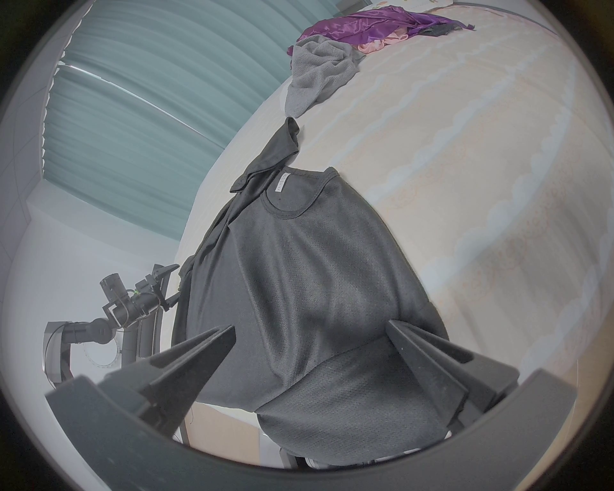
Prompt: Give me the depth of the spot at pixel <289, 142>. I need it in m. Digits only.
Response: 0.242

Prompt: Checking: how far is the spot at pixel <161, 234> from my camera right now? I need it in m. Digits only.
Response: 2.009

Prompt: depth of the spot at pixel <229, 239>
I need it in m. Digits only.
Response: 0.289

